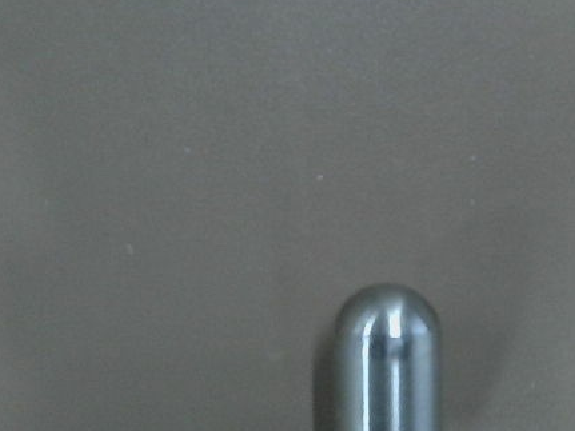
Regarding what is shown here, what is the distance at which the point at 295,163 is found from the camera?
0.521ft

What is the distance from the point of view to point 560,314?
0.161 meters

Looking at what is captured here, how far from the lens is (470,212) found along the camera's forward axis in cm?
15.9

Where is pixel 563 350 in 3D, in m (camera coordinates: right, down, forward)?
(0.075, 0.037, 0.162)

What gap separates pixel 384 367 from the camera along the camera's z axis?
0.485 feet

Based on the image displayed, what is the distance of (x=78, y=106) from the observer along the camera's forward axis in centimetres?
15.9

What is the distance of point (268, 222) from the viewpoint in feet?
0.527

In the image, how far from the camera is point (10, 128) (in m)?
0.160

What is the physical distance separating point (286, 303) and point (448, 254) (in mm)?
45

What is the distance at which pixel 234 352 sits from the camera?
16.5 cm

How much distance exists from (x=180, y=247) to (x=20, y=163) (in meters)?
0.045

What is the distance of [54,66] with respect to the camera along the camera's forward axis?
0.517 ft

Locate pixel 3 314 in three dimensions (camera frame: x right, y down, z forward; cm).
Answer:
(-7.3, 2.6, 16.5)

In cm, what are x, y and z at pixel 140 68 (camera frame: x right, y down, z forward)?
(-3.6, -3.7, 15.7)

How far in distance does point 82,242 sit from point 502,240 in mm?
109

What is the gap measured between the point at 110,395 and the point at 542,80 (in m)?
0.140

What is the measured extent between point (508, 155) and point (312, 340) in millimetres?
71

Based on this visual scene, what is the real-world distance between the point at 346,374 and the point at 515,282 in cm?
5.2
